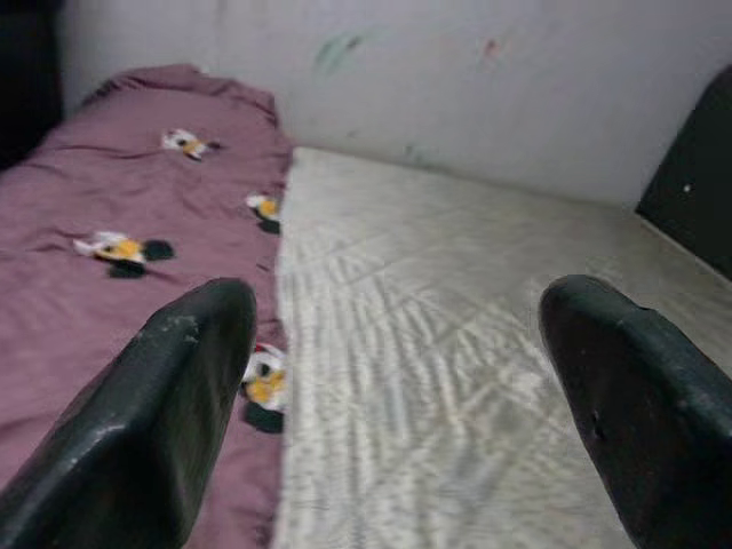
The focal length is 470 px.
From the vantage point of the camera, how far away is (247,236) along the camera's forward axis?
0.83 m

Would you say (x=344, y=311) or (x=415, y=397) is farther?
(x=344, y=311)

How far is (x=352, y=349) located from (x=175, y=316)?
0.60 meters

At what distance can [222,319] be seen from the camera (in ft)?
0.27

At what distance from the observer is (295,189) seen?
1.10 m

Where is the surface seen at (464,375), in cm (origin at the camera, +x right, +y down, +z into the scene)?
(14.4, 14.9, 67.4)

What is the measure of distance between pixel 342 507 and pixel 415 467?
100 mm

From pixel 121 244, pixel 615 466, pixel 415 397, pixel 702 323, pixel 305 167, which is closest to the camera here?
pixel 615 466

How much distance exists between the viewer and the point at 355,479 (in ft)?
1.62

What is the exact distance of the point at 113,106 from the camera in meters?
1.07

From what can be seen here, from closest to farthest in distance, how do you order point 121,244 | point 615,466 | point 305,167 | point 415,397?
point 615,466 < point 415,397 < point 121,244 < point 305,167

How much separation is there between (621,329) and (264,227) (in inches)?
33.17

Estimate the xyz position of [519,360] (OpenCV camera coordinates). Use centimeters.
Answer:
(24.4, 13.9, 73.4)

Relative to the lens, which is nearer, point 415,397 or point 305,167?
point 415,397

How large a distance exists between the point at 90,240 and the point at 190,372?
29.62 inches

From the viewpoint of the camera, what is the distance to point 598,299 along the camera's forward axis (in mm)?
84

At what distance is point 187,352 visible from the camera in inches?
2.67

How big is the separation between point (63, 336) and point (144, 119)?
685 mm

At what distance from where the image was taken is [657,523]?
0.217ft

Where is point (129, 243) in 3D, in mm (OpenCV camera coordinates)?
(-366, -47, 725)

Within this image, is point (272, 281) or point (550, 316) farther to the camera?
point (272, 281)

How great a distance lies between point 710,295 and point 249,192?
1.14m

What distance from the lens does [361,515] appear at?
463 mm
